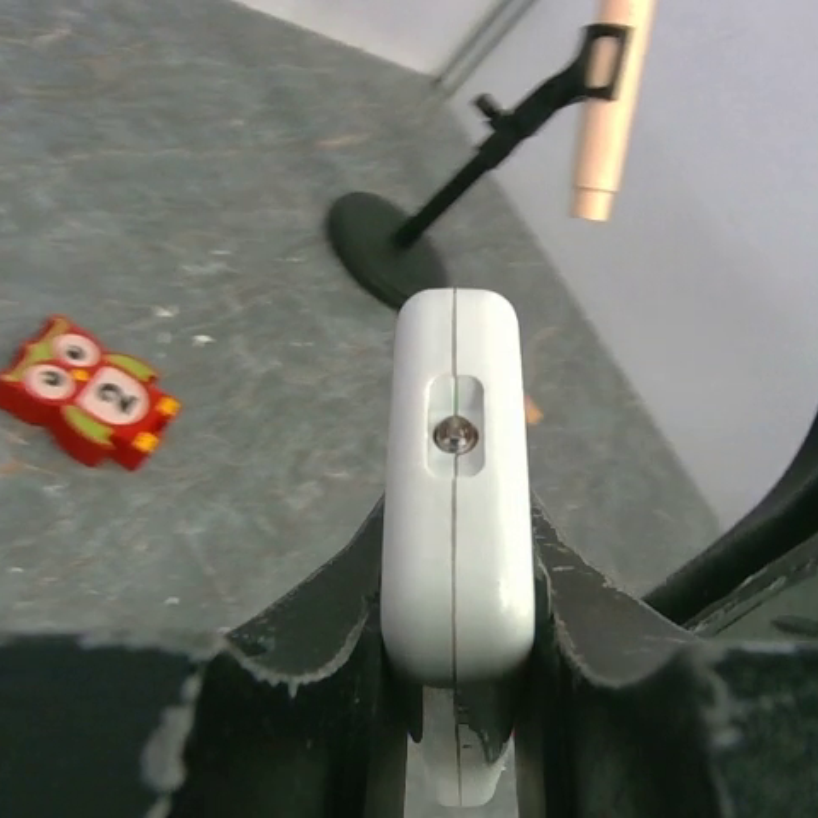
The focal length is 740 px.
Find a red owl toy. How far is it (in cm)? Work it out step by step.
Pixel: (72, 387)
Edge pixels: (56, 442), (114, 354)
Apparent span = √((114 - 56)² + (442 - 354)²) = 105 px
Actual span ≈ 4.8 cm
Distance from the camera = focal length · actual span / apparent span = 740 · 4.8 / 105 = 33.8 cm
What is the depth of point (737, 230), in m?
0.771
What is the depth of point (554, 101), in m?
0.493
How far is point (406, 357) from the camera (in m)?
0.096
